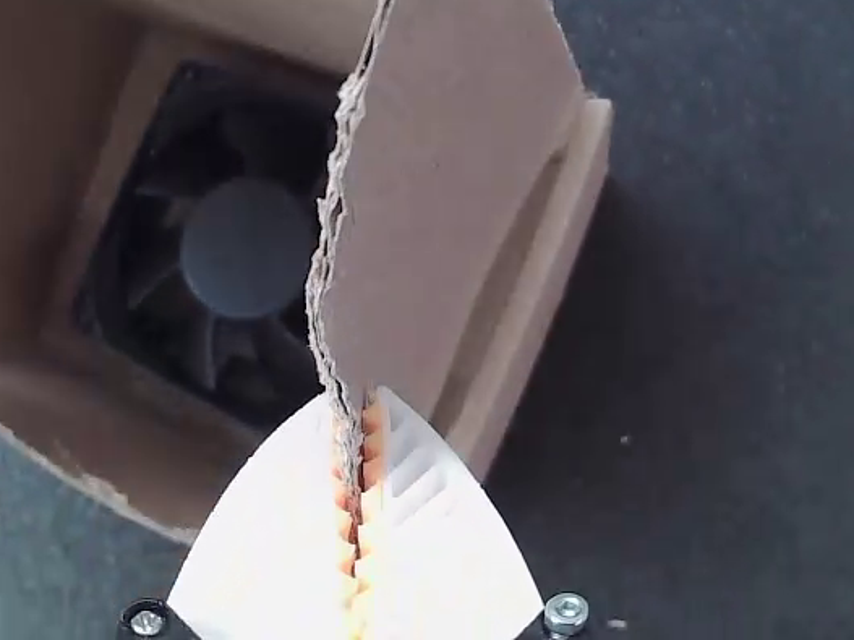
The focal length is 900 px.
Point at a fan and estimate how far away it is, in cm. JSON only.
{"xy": [224, 269], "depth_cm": 27.4}
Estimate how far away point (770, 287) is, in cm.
24.6
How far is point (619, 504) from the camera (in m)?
0.261
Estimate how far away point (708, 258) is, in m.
0.252
